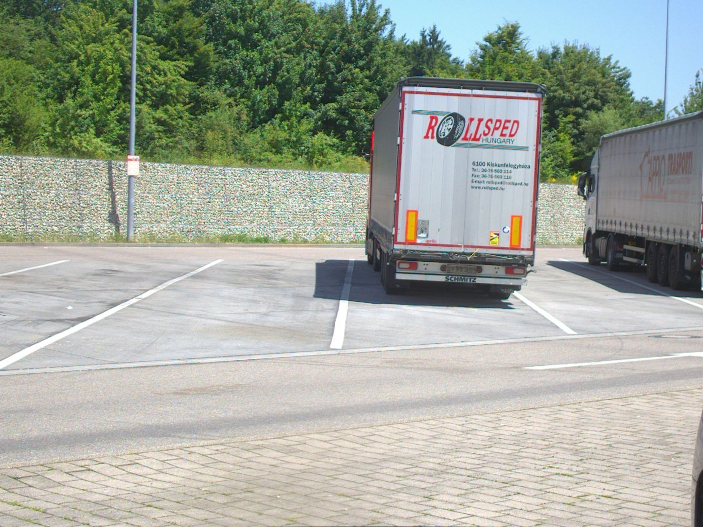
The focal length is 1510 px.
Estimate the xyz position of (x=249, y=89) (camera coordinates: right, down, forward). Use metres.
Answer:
(-3.82, -6.46, 56.24)

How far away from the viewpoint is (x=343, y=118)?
199ft

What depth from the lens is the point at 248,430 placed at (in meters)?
10.9

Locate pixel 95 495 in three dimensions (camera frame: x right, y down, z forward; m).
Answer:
(-1.31, 1.18, 7.73)

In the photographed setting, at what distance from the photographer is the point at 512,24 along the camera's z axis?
228ft

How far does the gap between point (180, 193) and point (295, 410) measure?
38.3 metres

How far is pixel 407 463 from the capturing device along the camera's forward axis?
886cm

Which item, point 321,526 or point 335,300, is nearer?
point 321,526

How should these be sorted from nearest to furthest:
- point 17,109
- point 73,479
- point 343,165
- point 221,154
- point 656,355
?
point 73,479 < point 656,355 < point 17,109 < point 221,154 < point 343,165

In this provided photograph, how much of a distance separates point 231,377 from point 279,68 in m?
43.2

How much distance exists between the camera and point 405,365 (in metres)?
16.7

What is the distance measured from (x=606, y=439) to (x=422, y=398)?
3.38m

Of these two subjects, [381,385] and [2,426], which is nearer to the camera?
[2,426]

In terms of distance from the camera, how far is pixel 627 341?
69.5 ft

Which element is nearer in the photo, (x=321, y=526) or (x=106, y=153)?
(x=321, y=526)

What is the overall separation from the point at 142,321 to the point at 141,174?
2799 centimetres

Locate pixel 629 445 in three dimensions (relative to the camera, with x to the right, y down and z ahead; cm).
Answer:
(180, 117, 974)

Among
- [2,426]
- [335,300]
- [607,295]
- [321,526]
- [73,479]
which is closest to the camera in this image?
[321,526]

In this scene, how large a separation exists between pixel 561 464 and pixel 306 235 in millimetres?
44764

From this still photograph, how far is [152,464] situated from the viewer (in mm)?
8538

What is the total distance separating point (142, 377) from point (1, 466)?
5.93 m

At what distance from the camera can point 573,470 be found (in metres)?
8.82

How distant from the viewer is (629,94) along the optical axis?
72116 millimetres
